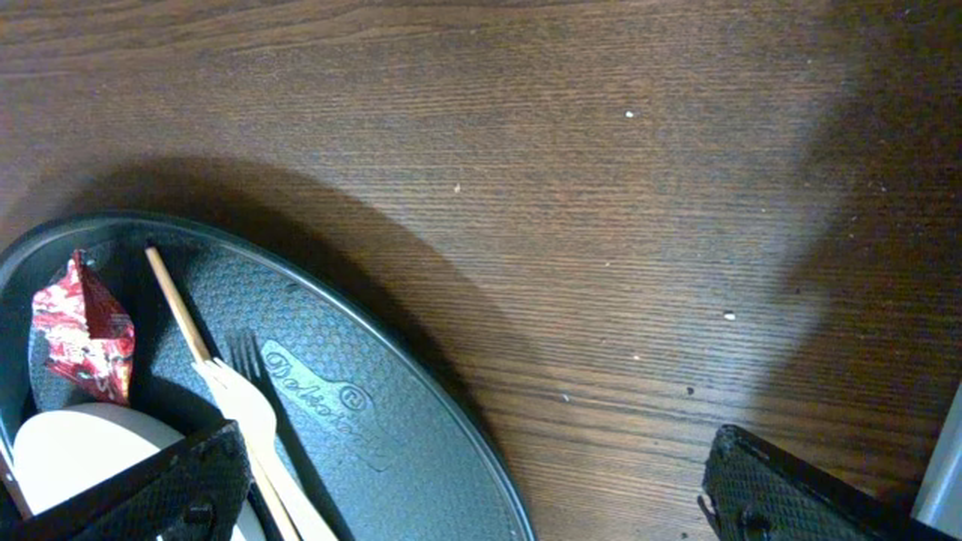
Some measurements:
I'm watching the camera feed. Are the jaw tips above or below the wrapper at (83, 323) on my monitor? below
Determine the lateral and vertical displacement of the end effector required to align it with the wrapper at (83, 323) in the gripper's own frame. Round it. left: 21 cm, down: 6 cm
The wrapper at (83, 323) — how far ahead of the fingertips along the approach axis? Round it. approximately 15 cm
